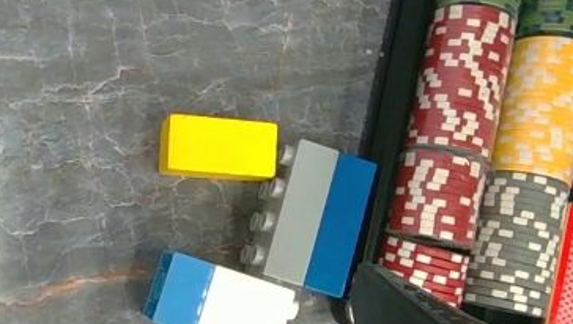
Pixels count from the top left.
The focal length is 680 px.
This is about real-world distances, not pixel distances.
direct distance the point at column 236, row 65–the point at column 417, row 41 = 8.6 centimeters
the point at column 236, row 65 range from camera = 34.1 centimeters
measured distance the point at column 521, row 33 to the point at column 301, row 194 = 13.6 centimeters
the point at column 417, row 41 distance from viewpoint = 34.0 centimeters
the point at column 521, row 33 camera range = 35.4 centimeters
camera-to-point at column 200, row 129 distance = 30.4 centimeters
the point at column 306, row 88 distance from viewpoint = 35.1 centimeters
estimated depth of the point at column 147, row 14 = 32.8 centimeters
